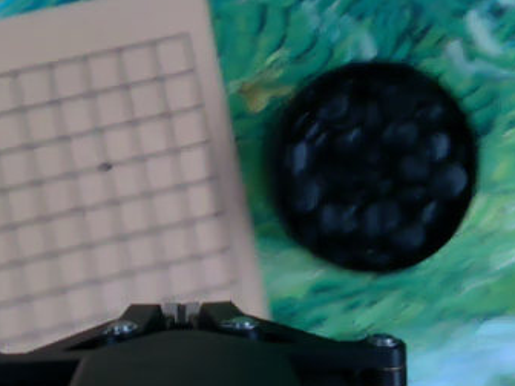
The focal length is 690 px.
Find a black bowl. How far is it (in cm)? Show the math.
Location: (373, 161)
Edges: (373, 63), (373, 270)
Size in the image = 270 − 63 = 207 px
Actual size ≈ 12.7 cm
Depth = focal length × actual size ÷ size in the image = 690 × 12.7 ÷ 207 = 42.3 cm
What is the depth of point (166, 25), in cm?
44.9
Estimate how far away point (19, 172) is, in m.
0.448
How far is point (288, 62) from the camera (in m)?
0.458
